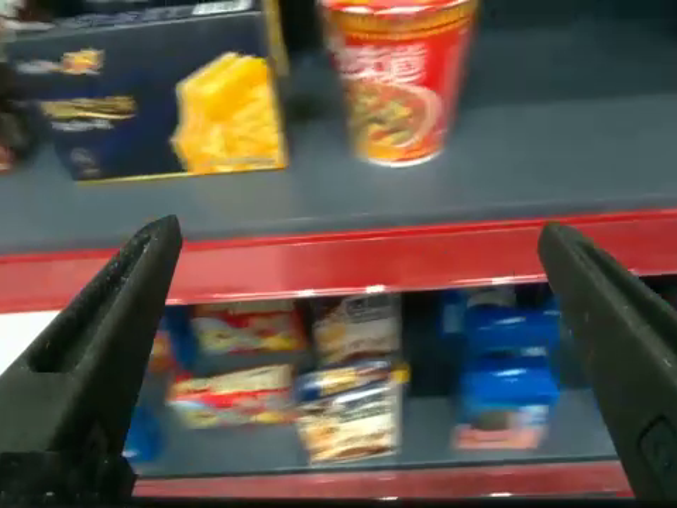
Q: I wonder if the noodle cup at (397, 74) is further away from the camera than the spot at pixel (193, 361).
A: nope
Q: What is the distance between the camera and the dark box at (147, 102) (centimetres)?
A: 28.7 centimetres
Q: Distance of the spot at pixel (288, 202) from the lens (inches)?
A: 11.8 inches
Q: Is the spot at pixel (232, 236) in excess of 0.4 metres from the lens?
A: nope
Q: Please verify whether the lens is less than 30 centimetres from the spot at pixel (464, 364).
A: nope
